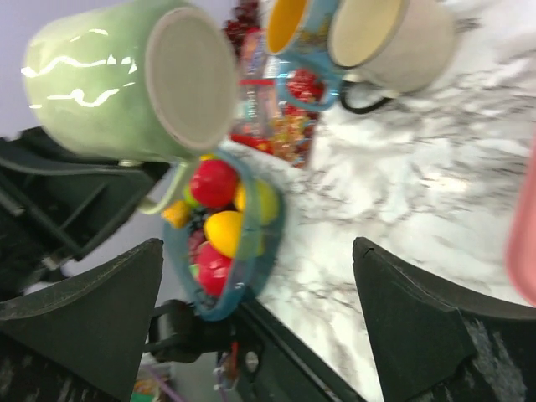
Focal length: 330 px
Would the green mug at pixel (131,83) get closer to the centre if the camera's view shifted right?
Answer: no
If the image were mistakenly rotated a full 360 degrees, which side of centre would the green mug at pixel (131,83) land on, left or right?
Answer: left
